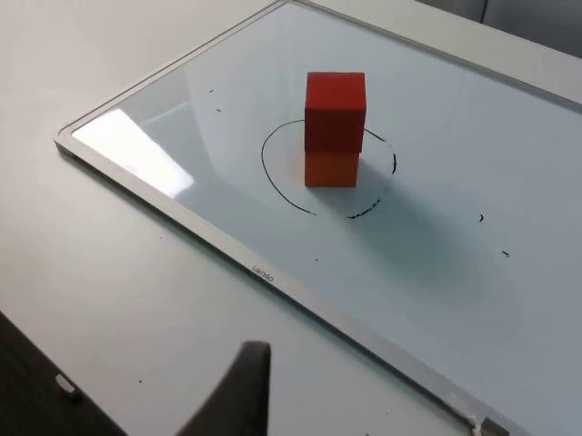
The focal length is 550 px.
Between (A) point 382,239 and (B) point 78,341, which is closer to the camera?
(B) point 78,341

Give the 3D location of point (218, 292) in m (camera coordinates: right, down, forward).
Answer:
(-0.059, 0.049, 0.460)

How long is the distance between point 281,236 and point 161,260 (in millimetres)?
107

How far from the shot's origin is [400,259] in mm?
470

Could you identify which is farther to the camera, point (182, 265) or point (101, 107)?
point (101, 107)

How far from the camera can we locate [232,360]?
420 millimetres

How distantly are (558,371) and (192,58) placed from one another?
0.522 metres

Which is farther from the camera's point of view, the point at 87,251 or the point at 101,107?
the point at 101,107

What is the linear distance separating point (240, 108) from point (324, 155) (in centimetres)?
16.1

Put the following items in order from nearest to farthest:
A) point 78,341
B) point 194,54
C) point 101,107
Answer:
point 78,341
point 101,107
point 194,54

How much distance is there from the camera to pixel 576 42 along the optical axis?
0.733 metres

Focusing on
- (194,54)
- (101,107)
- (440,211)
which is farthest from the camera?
(194,54)

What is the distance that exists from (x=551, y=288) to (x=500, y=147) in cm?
17.2

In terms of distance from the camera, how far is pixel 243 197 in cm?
52.2

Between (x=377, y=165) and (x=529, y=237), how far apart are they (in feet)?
0.500

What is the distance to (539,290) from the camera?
449mm

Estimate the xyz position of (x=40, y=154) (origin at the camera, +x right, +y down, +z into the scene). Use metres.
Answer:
(-0.258, -0.082, 0.578)

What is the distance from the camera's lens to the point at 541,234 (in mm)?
486

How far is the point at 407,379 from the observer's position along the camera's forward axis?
407 mm

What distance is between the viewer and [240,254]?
1.570 feet

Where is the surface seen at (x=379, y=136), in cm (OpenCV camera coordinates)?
(9.2, -10.0, 57.2)

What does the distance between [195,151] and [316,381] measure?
27.6 cm

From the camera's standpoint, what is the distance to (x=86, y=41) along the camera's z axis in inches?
28.34
